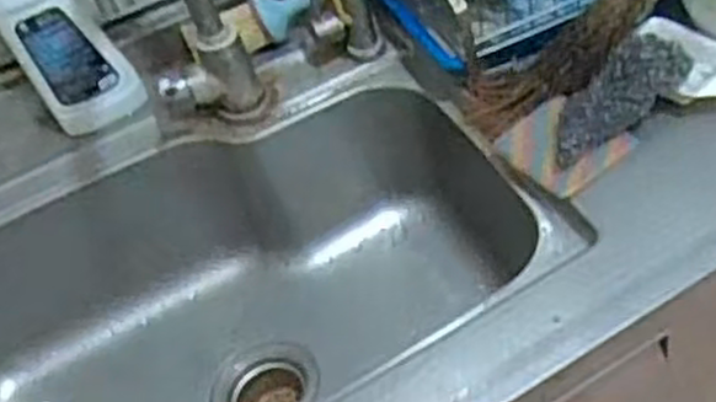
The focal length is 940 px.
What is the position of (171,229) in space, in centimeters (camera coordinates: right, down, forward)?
(-20.8, 3.3, 114.9)

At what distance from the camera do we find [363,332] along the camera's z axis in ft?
3.403

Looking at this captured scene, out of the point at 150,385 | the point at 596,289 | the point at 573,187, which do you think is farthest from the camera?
the point at 150,385

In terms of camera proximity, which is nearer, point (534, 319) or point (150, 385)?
point (534, 319)

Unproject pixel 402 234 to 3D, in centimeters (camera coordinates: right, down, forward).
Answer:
(5.4, 3.8, 108.4)

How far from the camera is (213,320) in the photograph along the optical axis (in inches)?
42.40

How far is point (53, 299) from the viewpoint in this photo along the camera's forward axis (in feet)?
3.553

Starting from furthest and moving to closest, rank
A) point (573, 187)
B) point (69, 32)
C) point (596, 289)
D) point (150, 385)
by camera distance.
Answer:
point (150, 385)
point (69, 32)
point (573, 187)
point (596, 289)

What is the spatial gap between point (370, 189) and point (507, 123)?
0.262 m

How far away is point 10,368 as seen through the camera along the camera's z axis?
106.2 cm

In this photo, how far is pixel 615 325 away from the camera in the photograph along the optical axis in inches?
27.49

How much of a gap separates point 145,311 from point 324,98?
1.045ft

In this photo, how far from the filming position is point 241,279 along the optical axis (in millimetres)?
1092

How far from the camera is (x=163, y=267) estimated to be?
3.777 feet

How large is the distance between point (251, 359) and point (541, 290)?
0.389 meters

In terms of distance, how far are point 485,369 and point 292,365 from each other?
0.351 meters

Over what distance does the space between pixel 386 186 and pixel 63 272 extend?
0.355 metres

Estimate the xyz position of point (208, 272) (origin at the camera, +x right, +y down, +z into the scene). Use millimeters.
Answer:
(-163, 81, 1120)

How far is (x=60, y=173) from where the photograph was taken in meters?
0.988

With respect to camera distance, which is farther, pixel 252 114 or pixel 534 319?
pixel 252 114

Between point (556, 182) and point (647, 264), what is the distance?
11.7 cm

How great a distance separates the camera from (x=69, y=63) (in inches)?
37.67
